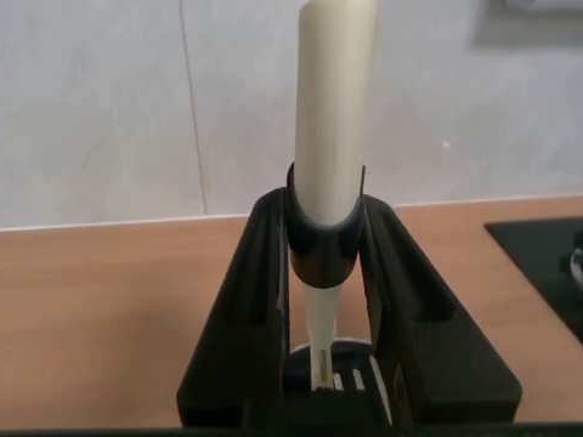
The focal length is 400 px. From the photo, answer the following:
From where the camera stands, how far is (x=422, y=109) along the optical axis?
69.2cm

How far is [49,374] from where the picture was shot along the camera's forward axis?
0.45 meters

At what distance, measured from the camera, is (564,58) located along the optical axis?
0.68m

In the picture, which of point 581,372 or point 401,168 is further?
point 401,168

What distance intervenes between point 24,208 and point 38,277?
0.19m

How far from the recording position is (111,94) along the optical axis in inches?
23.26

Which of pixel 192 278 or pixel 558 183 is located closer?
pixel 192 278

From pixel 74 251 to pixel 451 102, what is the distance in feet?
2.24

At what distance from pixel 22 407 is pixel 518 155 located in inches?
36.21

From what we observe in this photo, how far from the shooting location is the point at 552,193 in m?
0.89

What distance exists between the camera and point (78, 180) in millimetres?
676

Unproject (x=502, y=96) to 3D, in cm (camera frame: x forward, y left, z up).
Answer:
(70.3, -38.1, 22.1)

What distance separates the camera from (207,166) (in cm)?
69.8

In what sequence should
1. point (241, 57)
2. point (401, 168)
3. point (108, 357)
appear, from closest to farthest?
1. point (108, 357)
2. point (241, 57)
3. point (401, 168)

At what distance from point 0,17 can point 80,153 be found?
0.21m

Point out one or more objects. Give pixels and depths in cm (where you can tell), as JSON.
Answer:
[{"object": "counter", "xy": [66, 317], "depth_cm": 51.5}, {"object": "slotted holder", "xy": [355, 363]}, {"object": "cream utensil", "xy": [330, 98]}]

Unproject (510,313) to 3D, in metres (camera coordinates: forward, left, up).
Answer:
(0.589, -0.335, -0.146)

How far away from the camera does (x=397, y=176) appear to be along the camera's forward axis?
2.566 ft
